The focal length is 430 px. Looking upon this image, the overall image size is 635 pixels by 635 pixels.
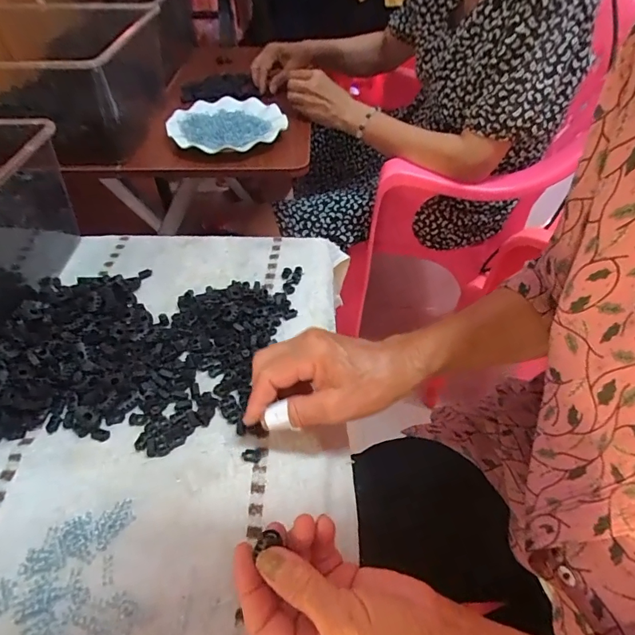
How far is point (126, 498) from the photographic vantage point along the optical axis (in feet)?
1.11

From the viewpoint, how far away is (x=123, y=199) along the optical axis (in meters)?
0.75

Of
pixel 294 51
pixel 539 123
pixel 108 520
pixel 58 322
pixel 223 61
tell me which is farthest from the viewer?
pixel 223 61

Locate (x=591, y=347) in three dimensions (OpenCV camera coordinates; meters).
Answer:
(0.172, 0.019, 0.271)

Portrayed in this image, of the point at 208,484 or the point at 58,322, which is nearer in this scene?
the point at 208,484

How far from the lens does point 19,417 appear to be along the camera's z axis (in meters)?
0.38

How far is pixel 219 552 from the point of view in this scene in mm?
314

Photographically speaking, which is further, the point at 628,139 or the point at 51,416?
the point at 51,416

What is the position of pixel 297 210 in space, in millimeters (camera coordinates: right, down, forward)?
(-38, -198, 802)

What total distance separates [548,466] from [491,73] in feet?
1.80

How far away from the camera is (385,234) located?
0.81 meters

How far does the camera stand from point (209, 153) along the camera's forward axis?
64.3cm

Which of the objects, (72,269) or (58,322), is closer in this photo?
(58,322)

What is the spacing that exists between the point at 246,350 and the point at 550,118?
0.57 m

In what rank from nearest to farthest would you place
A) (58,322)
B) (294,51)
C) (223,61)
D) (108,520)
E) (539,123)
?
1. (108,520)
2. (58,322)
3. (539,123)
4. (294,51)
5. (223,61)

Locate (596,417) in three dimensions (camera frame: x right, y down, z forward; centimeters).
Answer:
(17.5, 6.3, 27.2)

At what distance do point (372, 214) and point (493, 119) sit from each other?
251 mm

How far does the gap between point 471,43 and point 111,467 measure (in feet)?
2.38

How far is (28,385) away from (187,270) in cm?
21.4

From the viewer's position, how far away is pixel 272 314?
0.47m

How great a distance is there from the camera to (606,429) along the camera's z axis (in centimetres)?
26.5

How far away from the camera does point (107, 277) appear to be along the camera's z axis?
1.647 ft

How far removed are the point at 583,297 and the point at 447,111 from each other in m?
0.56
